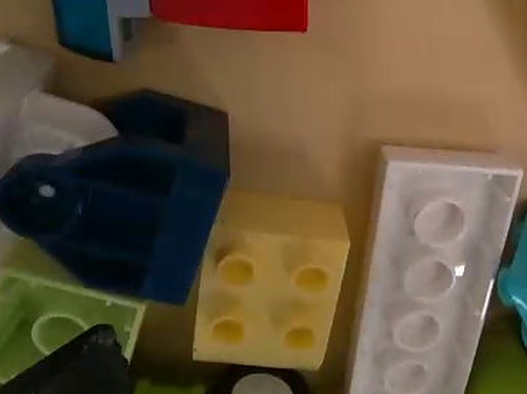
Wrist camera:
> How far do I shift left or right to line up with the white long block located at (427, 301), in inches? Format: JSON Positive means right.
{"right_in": 1.0}
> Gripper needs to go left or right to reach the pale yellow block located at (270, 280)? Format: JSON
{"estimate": "left"}
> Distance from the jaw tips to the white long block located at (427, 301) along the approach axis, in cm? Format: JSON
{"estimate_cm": 4.3}
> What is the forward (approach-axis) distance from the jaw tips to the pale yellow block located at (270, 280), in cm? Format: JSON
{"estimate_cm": 3.3}
